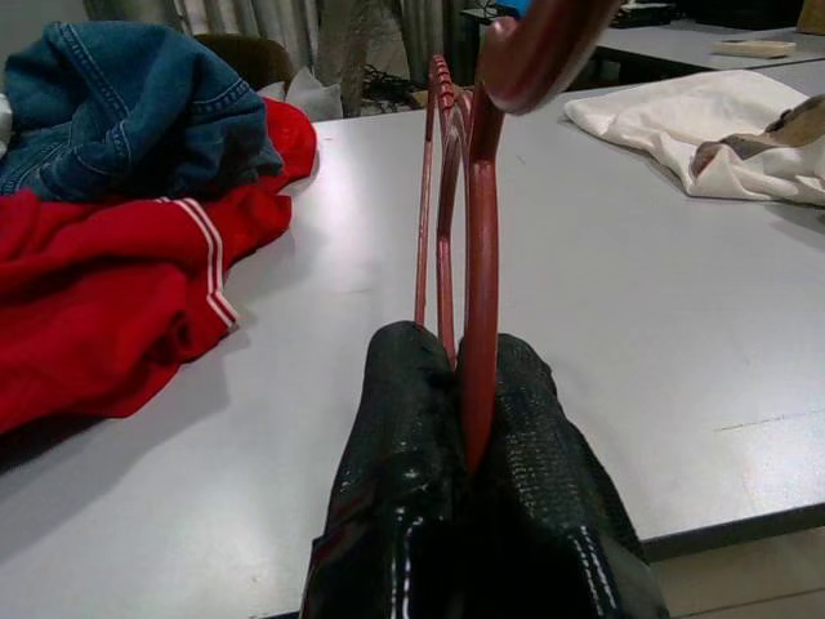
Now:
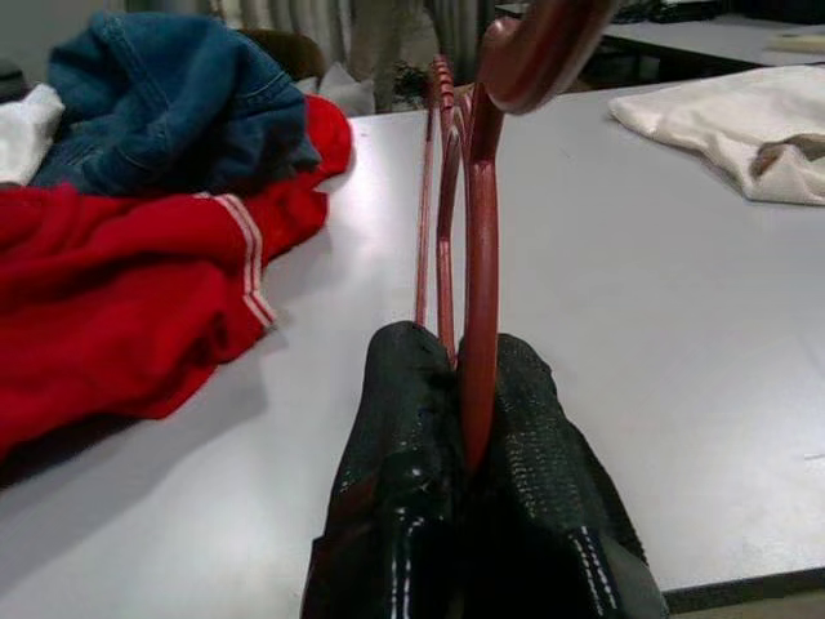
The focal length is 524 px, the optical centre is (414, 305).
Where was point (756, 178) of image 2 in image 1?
[696, 176]
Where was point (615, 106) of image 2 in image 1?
[570, 108]
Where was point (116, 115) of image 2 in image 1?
[74, 122]
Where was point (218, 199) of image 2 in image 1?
[179, 203]
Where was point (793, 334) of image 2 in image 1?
[722, 319]
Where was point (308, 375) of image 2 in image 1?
[269, 371]
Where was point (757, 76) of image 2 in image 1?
[701, 80]
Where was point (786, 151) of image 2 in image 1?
[722, 150]
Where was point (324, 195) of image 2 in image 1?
[287, 199]
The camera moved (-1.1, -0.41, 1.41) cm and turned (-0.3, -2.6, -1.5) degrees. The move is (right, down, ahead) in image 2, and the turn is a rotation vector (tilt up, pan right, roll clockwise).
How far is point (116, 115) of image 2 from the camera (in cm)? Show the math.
In image 1: (74, 122)
Lens distortion: small
Corrected for the turn = (74, 122) rotated by (0.3, 2.6, 1.5) degrees = (111, 116)
Disparity in x = 111 - 116 = -5 px, too small to triangulate
Depth by eye ~ 36.6 cm
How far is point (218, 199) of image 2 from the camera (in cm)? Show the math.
In image 1: (179, 203)
Lens distortion: small
Corrected for the turn = (179, 203) rotated by (0.3, 2.6, 1.5) degrees = (209, 196)
Disparity in x = 209 - 218 = -9 px, too small to triangulate
Depth by eye ~ 30.6 cm
